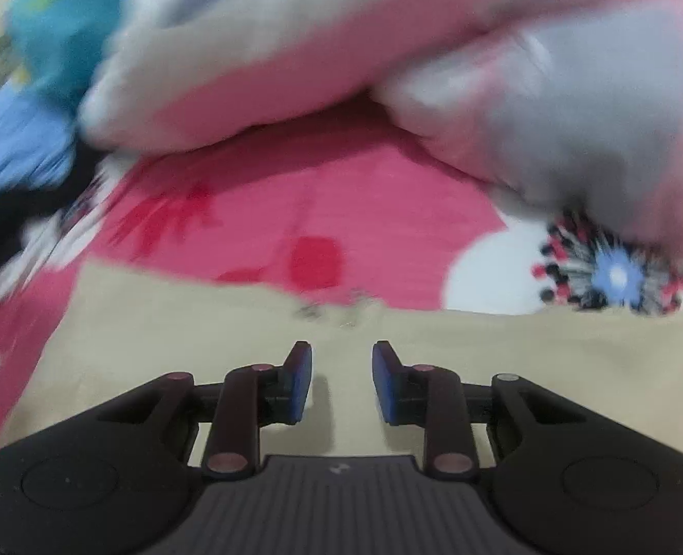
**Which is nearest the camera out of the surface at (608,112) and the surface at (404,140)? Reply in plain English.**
The surface at (608,112) is closer to the camera.

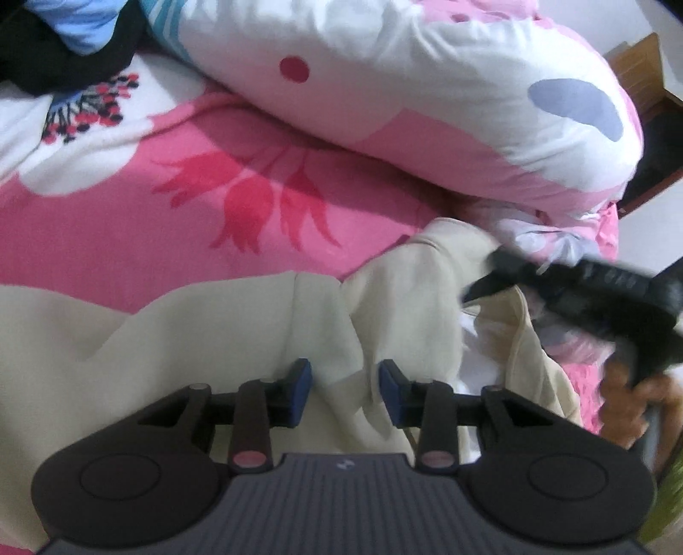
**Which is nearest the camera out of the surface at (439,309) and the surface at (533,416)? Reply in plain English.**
The surface at (533,416) is closer to the camera.

